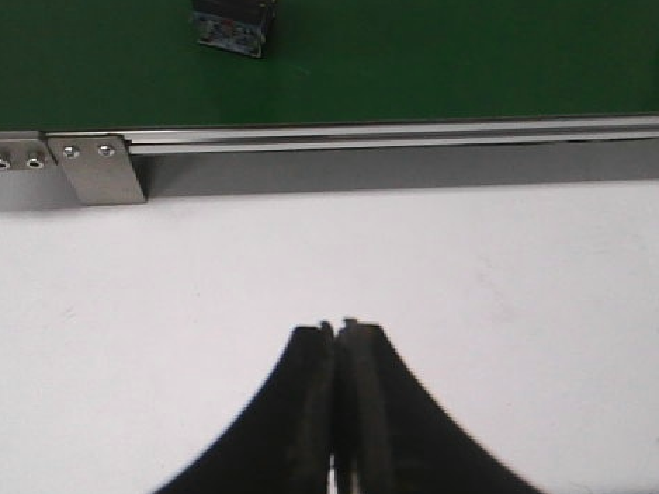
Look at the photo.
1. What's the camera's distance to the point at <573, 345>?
0.358 m.
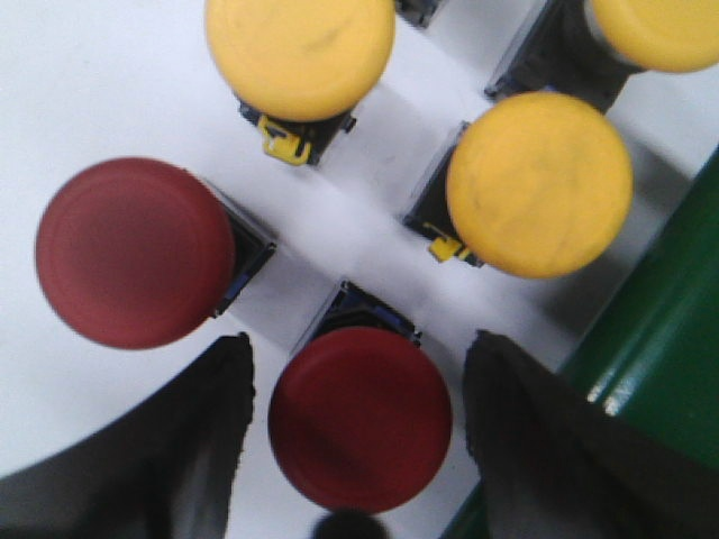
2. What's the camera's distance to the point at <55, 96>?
0.179 m.
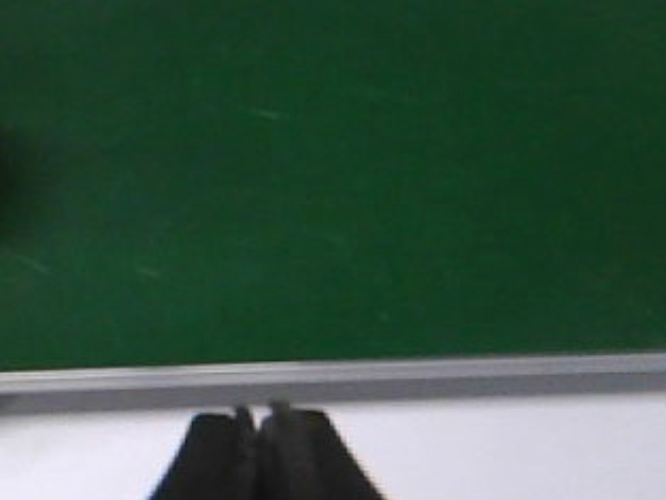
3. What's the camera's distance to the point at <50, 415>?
0.348 m.
